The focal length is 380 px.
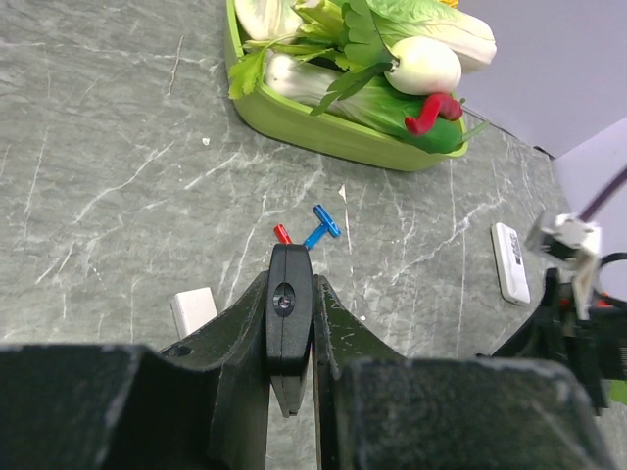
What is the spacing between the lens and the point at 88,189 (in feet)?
1.091

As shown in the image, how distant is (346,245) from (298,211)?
7.0cm

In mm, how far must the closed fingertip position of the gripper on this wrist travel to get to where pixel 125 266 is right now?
228

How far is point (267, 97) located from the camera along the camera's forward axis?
0.387 metres

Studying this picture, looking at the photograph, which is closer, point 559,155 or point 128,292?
point 128,292

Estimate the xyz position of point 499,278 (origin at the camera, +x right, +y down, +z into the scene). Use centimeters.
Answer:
(28.1, 6.2, 57.3)

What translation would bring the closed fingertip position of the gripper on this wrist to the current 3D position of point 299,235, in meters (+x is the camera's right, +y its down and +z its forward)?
(-0.008, -0.020, 0.275)

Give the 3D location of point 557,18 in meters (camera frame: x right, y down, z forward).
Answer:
(0.400, -0.358, 0.618)

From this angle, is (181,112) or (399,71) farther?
(181,112)

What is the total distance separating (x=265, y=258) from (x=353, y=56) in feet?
0.684

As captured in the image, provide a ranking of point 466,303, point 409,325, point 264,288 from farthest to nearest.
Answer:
point 466,303 → point 409,325 → point 264,288

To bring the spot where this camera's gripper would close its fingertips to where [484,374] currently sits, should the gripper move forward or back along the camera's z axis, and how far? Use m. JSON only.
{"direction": "back", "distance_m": 0.116}

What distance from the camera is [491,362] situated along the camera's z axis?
0.114ft

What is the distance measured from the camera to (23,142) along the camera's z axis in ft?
1.057

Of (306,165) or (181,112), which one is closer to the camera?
(181,112)

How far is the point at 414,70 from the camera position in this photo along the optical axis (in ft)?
1.271

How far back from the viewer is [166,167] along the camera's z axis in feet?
1.243

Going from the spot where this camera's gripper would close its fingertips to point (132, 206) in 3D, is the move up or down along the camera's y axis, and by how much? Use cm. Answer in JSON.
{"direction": "up", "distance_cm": 4.6}

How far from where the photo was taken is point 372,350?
79mm

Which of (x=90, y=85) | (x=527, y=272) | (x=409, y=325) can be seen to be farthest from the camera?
(x=527, y=272)

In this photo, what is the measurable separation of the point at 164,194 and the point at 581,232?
35.4cm

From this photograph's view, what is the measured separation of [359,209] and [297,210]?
0.303ft

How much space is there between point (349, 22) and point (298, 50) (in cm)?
7.1

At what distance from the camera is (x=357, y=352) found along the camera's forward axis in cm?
7.8

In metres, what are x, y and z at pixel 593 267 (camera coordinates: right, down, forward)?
(0.212, 0.023, 0.286)

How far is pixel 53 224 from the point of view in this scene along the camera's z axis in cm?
30.6

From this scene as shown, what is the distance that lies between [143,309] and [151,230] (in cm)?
7.3
